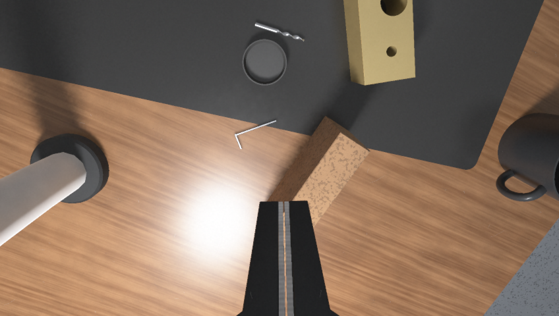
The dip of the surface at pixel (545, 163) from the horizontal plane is 89°.
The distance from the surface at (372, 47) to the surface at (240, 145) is 19.8 centimeters.
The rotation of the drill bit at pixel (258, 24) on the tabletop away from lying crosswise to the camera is 17°.
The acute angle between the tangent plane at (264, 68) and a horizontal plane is 0°.
